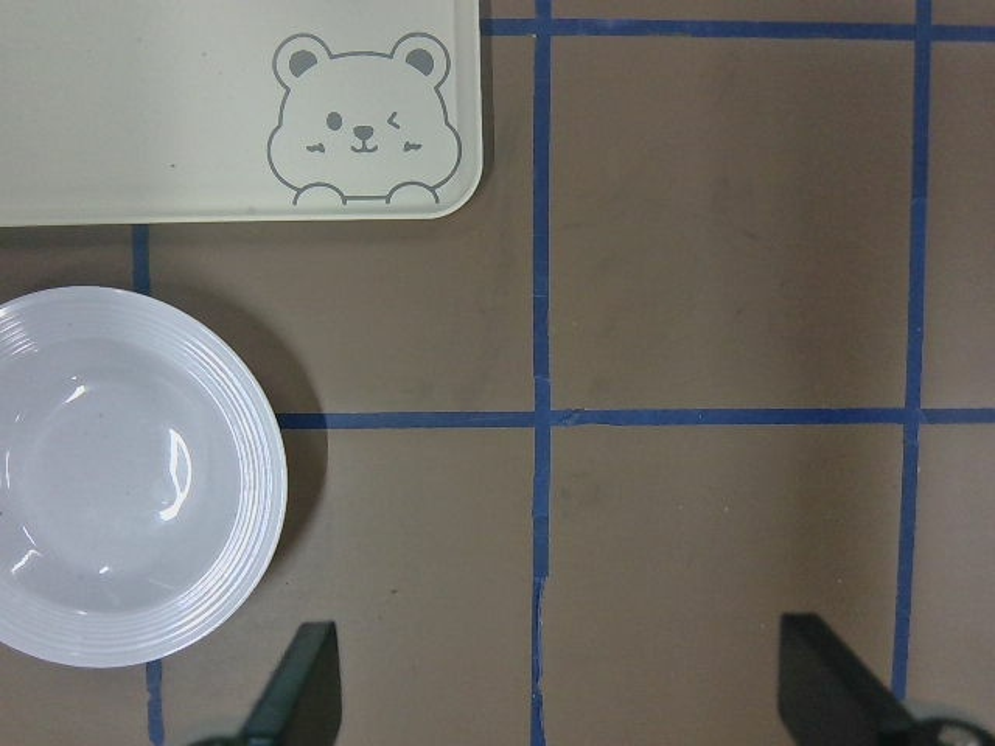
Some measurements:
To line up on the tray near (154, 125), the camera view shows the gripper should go up.
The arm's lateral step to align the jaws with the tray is 8.7 inches to the left.
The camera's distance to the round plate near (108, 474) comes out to 17.7 inches.
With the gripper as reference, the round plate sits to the left.
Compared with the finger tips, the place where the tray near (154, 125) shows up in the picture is higher.
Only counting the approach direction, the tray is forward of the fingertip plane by 11.6 inches.
